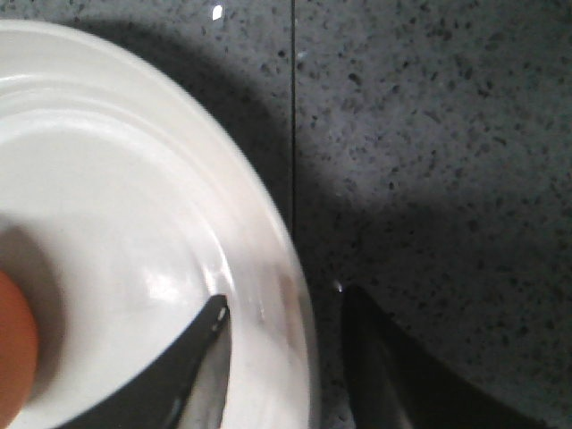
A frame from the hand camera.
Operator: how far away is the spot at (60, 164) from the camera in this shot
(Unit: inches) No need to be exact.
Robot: 6 in
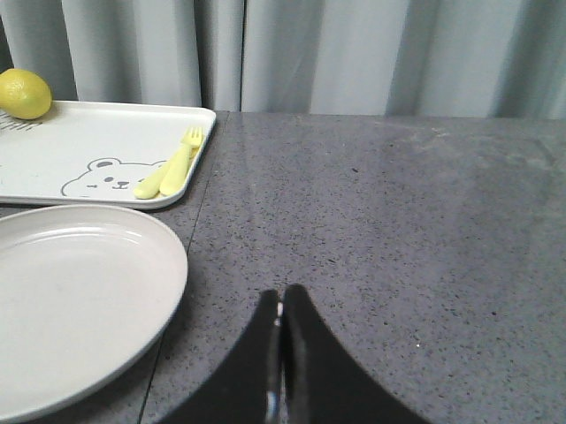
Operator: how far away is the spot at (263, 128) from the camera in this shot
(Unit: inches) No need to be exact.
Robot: 24 in
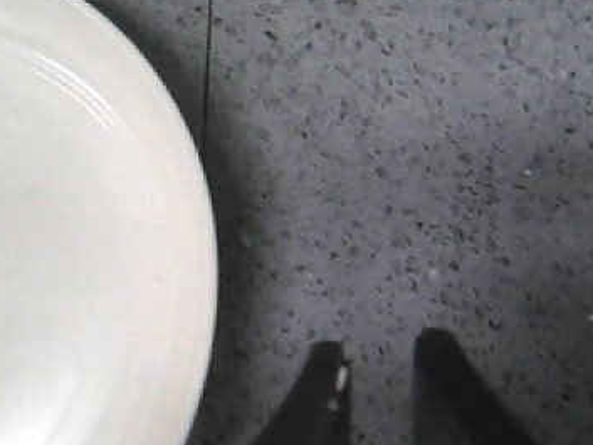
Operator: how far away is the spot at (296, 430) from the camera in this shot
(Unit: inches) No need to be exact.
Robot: 4 in
